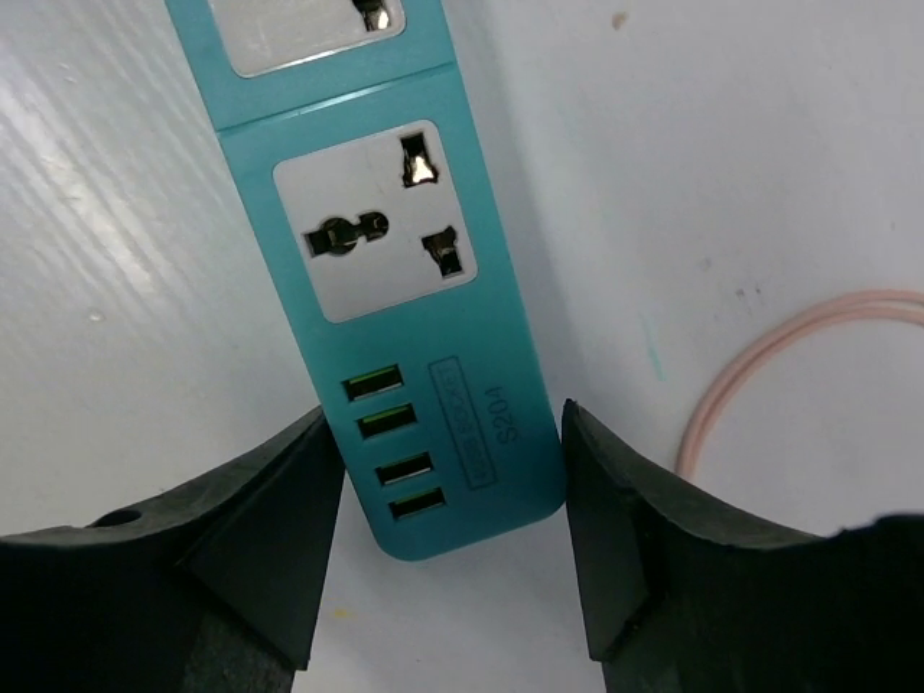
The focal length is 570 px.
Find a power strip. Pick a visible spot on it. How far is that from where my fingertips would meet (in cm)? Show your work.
Where the fingertips would meet: pixel (453, 414), depth ~ 14.9 cm
Power strip: pixel (335, 97), depth ~ 9.9 cm
Ahead = object depth - fingertip depth = 9.9 - 14.9 = -5.0 cm
Right of the fingertips ~ -1.9 cm
Down from the fingertips ~ -6.1 cm
Total distance = sqrt(ahead**2 + right**2 + down**2) = sqrt((-5.0)**2 + (-1.9)**2 + (-6.1)**2) = 8.1 cm
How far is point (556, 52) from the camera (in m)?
0.134
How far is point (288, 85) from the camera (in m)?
0.097
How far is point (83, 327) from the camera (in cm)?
13.5
